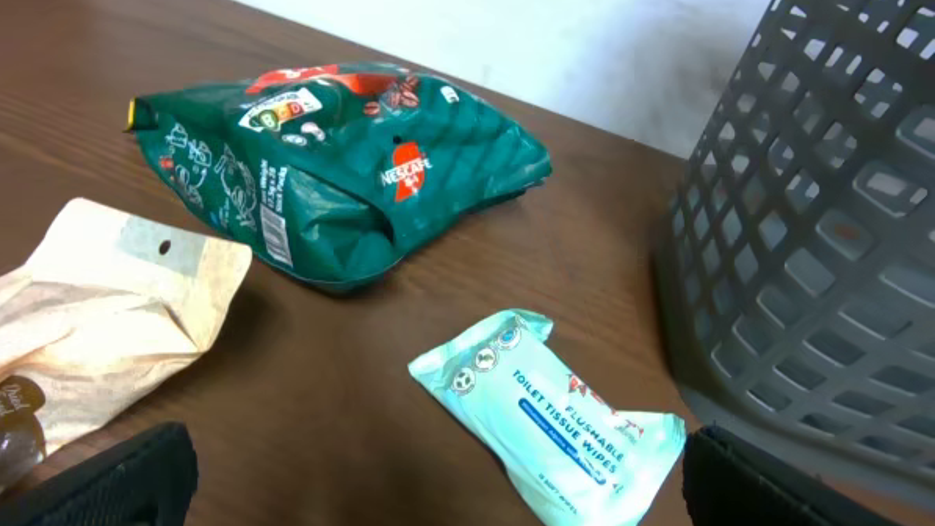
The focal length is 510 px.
Query: whats the distance to the green snack bag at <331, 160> from the gripper fingers
(in metres)
Result: Around 0.212 meters
Query: gripper has to go right for the light blue wipes packet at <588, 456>? Answer yes or no.
Result: Yes
Query: Along the gripper's pointing direction, how far is the fingertip plane from the beige pouch at <60, 342> (metres)?
Result: Around 0.087 meters
Query: How far forward of the tool tip is the light blue wipes packet, along the tool axis (metres)?
Result: Around 0.092 meters
Query: What's the horizontal offset of the beige pouch at <60, 342> from the tool tip in this view (metres)?
Result: Left: 0.141 meters
